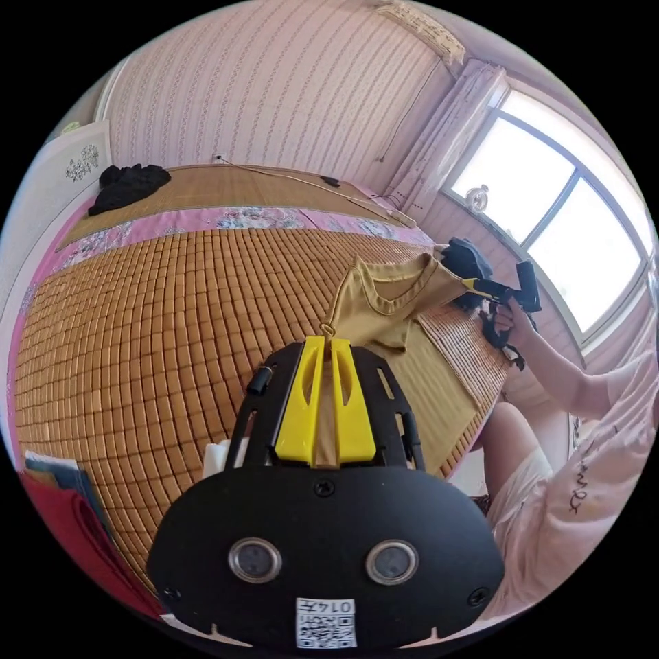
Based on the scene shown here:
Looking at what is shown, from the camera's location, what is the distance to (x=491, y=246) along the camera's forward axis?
1221 mm

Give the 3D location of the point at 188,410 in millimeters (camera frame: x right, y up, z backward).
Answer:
(-214, -109, -230)

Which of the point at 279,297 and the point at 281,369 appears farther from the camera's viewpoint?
the point at 279,297

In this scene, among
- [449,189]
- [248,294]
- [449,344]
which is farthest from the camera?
[449,189]

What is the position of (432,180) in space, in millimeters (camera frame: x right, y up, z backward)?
(974, 1515, -1343)

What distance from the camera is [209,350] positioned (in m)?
0.292

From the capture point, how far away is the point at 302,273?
19.36 inches

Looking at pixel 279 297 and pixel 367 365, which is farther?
pixel 279 297

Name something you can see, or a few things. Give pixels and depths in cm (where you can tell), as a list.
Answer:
- pink striped wall [273,82]
- bright window [557,205]
- finer woven mat [227,186]: 69.6 cm
- tiled bamboo mat [151,330]
- brown short sleeve [385,309]

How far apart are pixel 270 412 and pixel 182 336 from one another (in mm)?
321

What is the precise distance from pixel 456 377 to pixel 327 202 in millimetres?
1026

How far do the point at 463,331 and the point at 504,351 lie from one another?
294 mm

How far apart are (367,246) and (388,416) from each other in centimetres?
77.2

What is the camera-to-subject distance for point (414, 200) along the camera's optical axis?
1531mm

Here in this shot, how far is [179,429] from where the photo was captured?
0.208m

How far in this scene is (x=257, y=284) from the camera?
0.411 metres

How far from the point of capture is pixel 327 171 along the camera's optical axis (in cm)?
138.0

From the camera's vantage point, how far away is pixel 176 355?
26.5 centimetres
